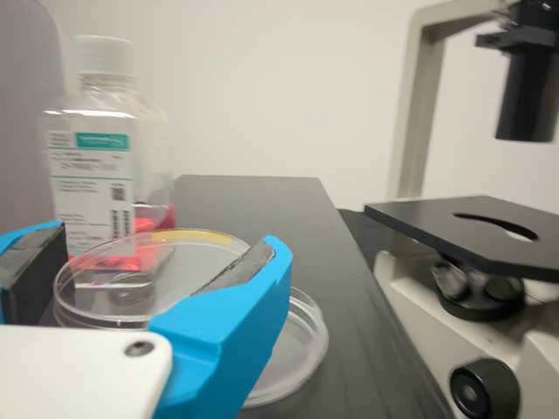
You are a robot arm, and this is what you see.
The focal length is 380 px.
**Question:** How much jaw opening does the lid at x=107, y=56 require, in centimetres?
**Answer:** Around 2.5 centimetres, I'd say.

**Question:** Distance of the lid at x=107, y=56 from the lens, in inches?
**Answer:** Around 10.5 inches.

